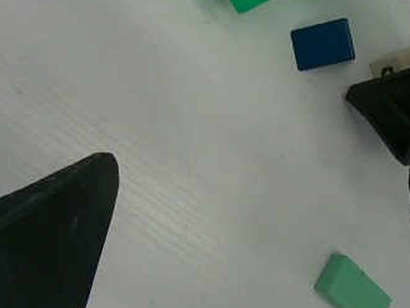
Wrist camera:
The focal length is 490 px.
Where along the depth axis is the flat pale green block at (353, 292), counting from the camera? Answer in a sentence.
The flat pale green block at (353, 292) sits about 33.3 centimeters away.
Which is the more distant of the spot at pixel (31, 136) and the spot at pixel (364, 216)? Answer in a sentence.
The spot at pixel (364, 216) sits farther back.
Work out whether the spot at pixel (50, 69) or the dark blue block at (321, 42) is the more distant one. Answer in a sentence.
The dark blue block at (321, 42) is more distant.
What's the depth to the spot at pixel (60, 7)? Answer in a sentence.
The depth is 26.3 centimeters.
Pick the nearer of the spot at pixel (359, 84) and the spot at pixel (181, 223). Tell me briefly.
Closer: the spot at pixel (181, 223)
Could you tell me how far apart the flat pale green block at (353, 292) and the dark blue block at (321, 42) really are? Answer in a sentence.
They're about 17.3 centimeters apart.
Find the distance between the spot at pixel (204, 259) and the camera. Tell me briefly.
29.5 centimeters from the camera.
